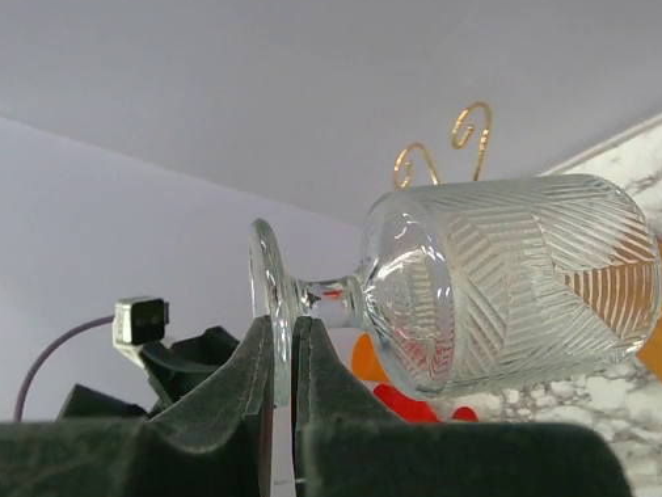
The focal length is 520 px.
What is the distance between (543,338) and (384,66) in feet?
2.053

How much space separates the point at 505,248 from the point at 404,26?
56.6 centimetres

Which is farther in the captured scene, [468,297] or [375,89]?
[375,89]

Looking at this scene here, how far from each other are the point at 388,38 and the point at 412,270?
58.0cm

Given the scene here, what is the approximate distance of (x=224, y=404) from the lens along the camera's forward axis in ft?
0.270

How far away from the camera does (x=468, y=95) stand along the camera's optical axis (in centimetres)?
73.3

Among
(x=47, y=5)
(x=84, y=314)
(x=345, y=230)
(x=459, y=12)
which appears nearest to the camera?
(x=459, y=12)

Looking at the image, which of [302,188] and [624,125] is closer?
[624,125]

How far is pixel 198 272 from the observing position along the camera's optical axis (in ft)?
3.245

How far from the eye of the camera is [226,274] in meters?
1.012

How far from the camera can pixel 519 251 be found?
13.8 centimetres

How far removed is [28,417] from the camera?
0.799 metres

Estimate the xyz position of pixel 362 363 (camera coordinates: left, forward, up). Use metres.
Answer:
(-0.055, 0.909, -0.204)

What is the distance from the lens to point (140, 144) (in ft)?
3.138

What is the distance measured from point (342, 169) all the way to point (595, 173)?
419 mm

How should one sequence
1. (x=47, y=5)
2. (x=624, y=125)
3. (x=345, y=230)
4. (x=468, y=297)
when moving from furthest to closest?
(x=345, y=230), (x=624, y=125), (x=47, y=5), (x=468, y=297)

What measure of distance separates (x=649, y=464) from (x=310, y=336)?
615 mm

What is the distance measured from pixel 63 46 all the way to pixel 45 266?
0.372 meters

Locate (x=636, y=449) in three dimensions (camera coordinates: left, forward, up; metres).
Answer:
(-0.350, 0.590, -0.230)

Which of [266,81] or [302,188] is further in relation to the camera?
[302,188]

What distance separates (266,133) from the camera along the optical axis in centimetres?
88.1

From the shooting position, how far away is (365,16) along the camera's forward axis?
0.625m

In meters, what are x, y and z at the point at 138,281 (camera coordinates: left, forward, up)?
(0.356, 0.935, -0.061)
